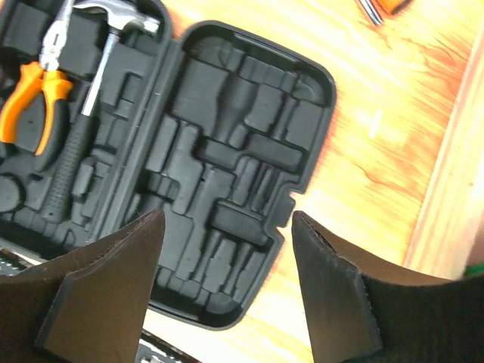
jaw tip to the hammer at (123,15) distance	21.4 cm
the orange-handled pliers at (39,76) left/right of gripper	left
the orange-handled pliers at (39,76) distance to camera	26.0 cm
